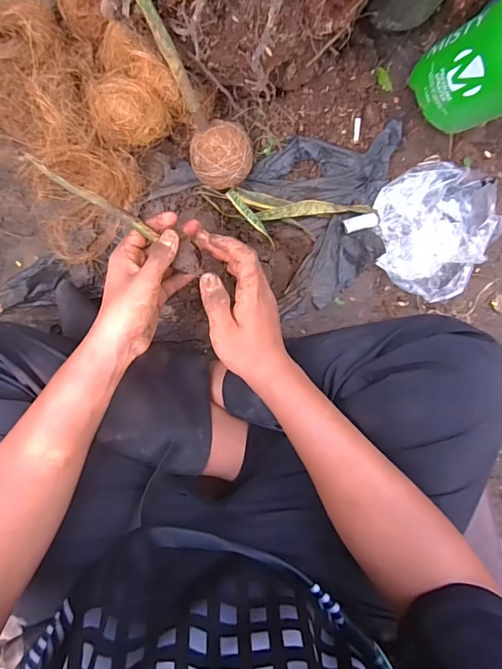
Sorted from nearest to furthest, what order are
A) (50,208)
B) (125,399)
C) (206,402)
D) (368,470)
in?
(368,470) < (125,399) < (206,402) < (50,208)

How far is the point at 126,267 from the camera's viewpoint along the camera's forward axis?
1.340ft

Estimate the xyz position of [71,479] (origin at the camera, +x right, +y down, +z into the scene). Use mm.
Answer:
(-157, 124, 385)

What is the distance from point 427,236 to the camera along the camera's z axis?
2.101ft

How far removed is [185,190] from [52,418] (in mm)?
366

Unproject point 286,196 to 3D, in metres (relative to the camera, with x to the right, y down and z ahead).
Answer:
(0.053, -0.208, 0.623)

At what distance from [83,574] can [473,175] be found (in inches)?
28.74

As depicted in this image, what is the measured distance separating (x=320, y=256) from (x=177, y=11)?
0.358 metres

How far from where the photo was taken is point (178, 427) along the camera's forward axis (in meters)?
0.490

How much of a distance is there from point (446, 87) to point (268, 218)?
0.289 meters

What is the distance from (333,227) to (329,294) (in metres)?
0.101

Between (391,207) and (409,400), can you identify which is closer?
(409,400)

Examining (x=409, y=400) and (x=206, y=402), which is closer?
(x=409, y=400)

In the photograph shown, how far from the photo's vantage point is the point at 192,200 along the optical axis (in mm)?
601

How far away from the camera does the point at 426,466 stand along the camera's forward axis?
41.8 centimetres

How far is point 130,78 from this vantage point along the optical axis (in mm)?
490

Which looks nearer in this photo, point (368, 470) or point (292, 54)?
point (368, 470)

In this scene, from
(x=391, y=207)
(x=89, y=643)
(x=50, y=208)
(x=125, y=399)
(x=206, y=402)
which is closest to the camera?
(x=89, y=643)

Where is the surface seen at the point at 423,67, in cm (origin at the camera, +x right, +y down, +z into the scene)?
(24.1, -37.3, 56.8)

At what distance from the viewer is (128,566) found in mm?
371

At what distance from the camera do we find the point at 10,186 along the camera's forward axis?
0.589m

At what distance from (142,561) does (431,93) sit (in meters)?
0.649

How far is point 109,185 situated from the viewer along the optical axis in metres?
0.558
